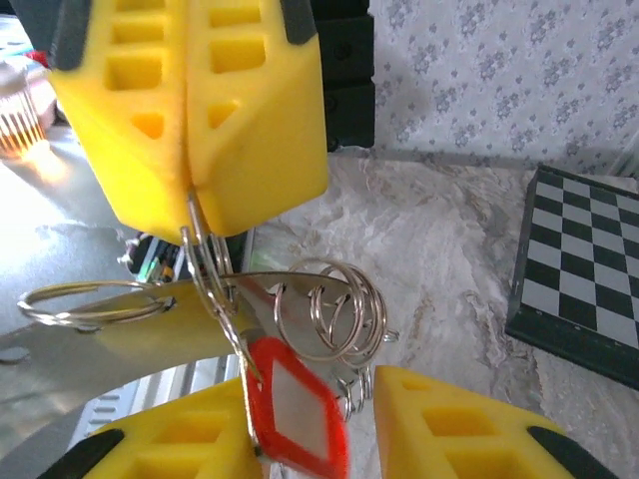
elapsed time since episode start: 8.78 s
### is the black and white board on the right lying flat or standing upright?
lying flat

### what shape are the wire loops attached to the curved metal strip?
They are round rings.

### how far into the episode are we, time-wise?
We are 8.78 s into the episode.

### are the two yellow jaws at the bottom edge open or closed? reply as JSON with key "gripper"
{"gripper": "open"}

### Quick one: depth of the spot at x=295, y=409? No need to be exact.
0.07 m

